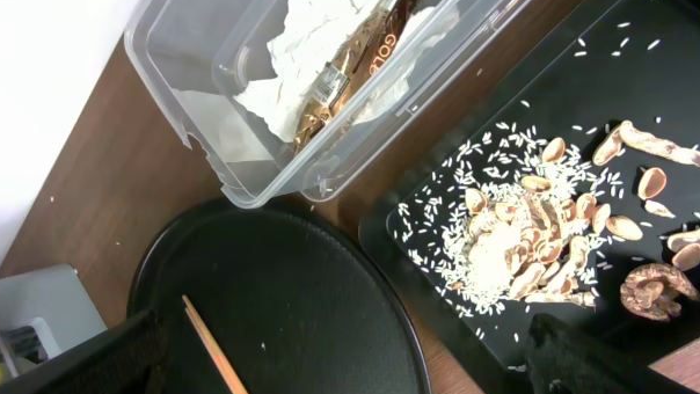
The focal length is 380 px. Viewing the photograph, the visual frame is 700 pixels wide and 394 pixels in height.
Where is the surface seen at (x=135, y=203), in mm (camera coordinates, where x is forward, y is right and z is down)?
(453, -262, 8)

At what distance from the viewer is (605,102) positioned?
0.253 m

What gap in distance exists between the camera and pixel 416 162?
31.0cm

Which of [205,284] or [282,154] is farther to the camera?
[205,284]

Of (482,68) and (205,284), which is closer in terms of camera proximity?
(482,68)

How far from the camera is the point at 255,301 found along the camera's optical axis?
0.382m

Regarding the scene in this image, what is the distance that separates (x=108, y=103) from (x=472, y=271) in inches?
18.30

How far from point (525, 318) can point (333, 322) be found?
0.532ft

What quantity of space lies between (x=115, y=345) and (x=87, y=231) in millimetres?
518

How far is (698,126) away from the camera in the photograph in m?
0.235

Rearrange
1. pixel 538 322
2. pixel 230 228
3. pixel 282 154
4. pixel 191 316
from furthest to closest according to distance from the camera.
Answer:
1. pixel 191 316
2. pixel 230 228
3. pixel 282 154
4. pixel 538 322

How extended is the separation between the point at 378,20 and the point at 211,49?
0.560 feet

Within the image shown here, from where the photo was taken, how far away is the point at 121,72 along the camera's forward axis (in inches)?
17.67

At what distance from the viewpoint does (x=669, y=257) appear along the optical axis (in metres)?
0.245

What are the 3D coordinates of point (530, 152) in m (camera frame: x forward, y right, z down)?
(0.274, 0.131, -0.033)

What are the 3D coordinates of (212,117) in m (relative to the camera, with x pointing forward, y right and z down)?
(0.308, -0.114, -0.066)

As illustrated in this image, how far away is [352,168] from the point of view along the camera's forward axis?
328 mm

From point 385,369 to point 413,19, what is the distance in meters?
0.288

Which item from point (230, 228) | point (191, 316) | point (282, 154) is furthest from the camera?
point (191, 316)

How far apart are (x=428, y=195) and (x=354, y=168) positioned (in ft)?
0.222

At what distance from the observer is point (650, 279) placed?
24.5 cm

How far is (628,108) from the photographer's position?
0.814 feet
